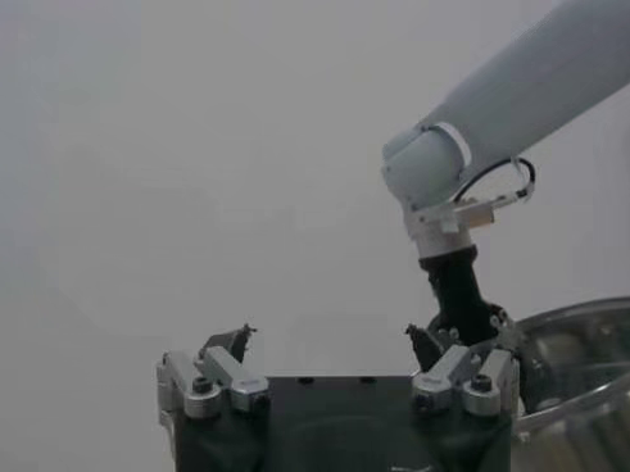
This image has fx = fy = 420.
| the surface at <119, 435>–the surface at <51, 171> distance | 17.8 in. |
| the surface at <87, 87>–the surface at <141, 98> distance | 3.6 in. |
| the surface at <32, 39>–the surface at <246, 305> distance | 23.0 in. |
| depth at the surface at <187, 135> | 29.3 in. |
| measured depth of the surface at <51, 171> | 27.6 in. |
| camera depth of the surface at <87, 87> | 28.3 in. |
